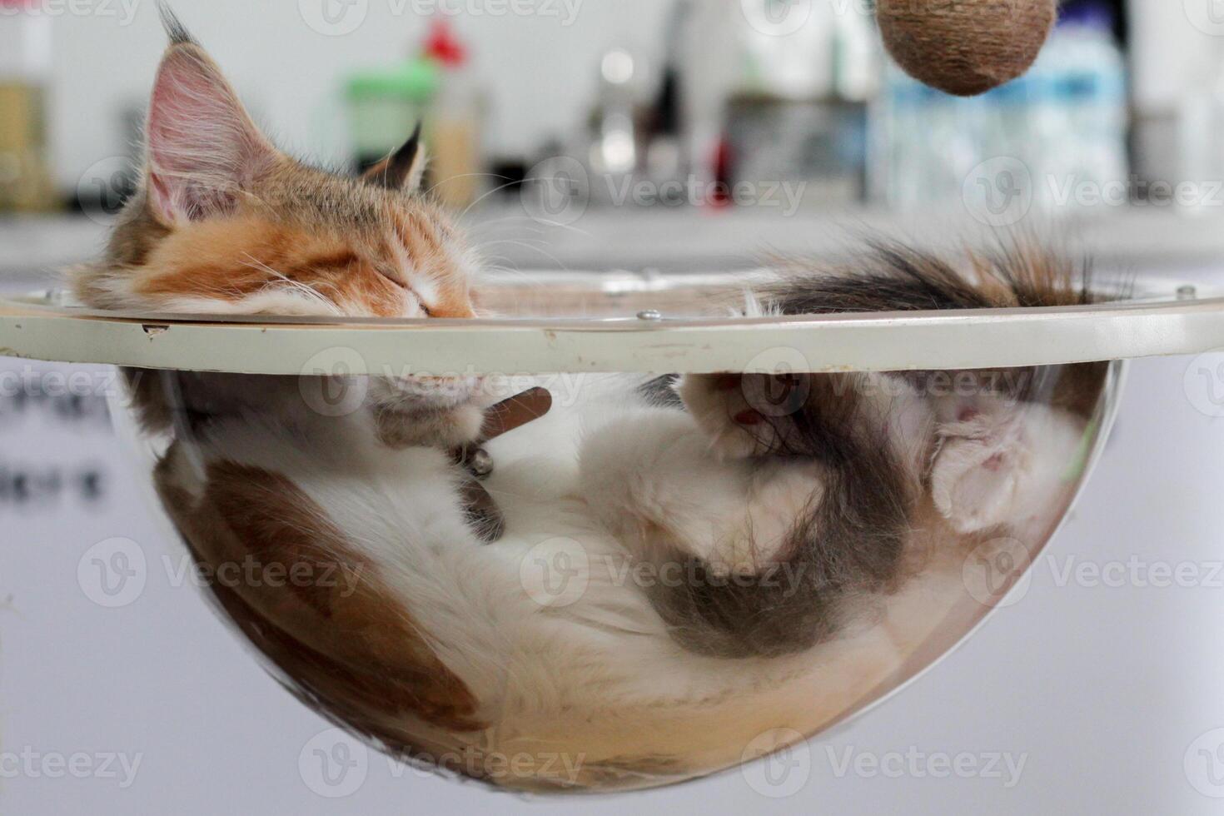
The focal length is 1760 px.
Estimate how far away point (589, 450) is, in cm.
60.9
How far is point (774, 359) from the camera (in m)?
0.557
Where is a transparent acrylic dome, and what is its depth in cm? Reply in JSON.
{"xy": [604, 516], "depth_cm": 60.8}
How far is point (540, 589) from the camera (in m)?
0.617
